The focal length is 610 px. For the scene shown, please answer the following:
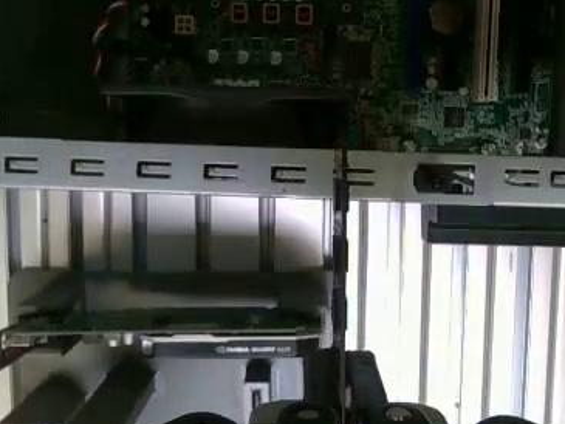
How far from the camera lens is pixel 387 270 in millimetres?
373

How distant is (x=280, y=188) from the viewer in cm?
20.0

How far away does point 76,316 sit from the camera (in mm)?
344

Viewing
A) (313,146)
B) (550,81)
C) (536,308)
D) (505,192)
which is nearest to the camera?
(505,192)

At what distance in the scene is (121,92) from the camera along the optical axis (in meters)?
0.21

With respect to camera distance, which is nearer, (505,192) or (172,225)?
(505,192)

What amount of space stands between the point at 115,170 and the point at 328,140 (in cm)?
7.4

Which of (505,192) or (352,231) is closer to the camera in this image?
(505,192)

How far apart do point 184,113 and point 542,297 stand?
0.27 meters

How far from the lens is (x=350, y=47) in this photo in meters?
0.35

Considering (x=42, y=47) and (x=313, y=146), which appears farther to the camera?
(x=42, y=47)

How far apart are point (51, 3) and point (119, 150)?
0.11m

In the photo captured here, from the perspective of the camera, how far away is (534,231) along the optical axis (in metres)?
0.23

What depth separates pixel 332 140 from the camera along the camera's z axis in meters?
0.22

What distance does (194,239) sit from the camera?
37.5 cm

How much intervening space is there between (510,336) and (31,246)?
0.30 m

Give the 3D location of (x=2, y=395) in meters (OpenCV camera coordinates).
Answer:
(-0.176, 0.115, 0.393)

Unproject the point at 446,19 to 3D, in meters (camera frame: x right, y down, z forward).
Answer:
(0.092, -0.109, 0.337)

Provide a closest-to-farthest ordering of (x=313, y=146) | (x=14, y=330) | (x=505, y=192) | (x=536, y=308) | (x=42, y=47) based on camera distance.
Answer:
(x=505, y=192) → (x=313, y=146) → (x=42, y=47) → (x=14, y=330) → (x=536, y=308)

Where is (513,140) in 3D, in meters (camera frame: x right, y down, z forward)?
(0.135, -0.042, 0.352)

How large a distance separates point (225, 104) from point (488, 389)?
0.27 metres

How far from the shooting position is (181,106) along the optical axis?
0.707 feet

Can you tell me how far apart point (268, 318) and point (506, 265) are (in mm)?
152
